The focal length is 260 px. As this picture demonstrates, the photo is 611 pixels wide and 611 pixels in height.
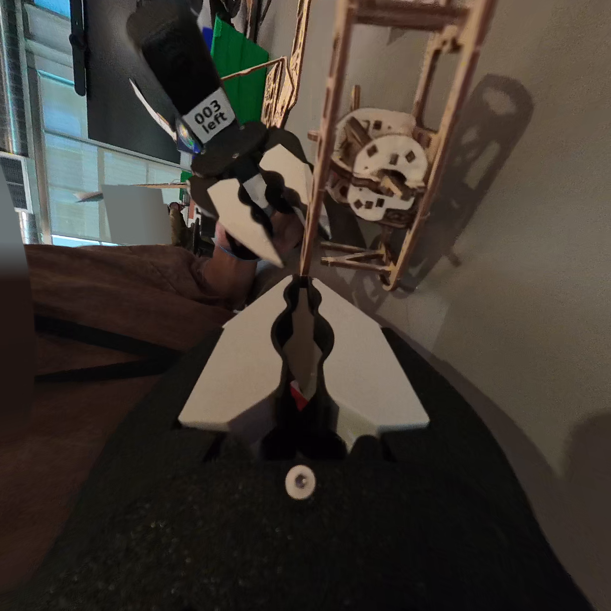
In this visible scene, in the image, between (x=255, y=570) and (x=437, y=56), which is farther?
(x=437, y=56)

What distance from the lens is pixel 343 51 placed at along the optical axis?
82mm

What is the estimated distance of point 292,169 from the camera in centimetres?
18.4

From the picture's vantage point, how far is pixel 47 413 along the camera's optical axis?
23.1 cm

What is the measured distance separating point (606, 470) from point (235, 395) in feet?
0.386

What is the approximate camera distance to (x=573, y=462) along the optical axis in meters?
0.087

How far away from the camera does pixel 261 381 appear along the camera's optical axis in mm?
75

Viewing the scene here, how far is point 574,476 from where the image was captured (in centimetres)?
8.7

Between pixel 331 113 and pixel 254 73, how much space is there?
586mm

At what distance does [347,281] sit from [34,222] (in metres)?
5.230

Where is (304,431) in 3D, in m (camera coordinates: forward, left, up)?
(0.232, 0.001, -0.115)

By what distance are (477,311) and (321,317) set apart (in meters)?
0.076

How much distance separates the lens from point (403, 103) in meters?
0.171

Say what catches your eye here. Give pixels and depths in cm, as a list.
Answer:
- green sheet (244, 96): 51.6 cm
- wing (315, 185): 11.1 cm

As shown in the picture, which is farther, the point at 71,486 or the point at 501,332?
the point at 71,486

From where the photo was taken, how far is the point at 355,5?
0.080m

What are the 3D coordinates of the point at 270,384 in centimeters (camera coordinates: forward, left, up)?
(7.4, 1.0, -2.3)

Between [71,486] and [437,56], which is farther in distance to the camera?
[71,486]
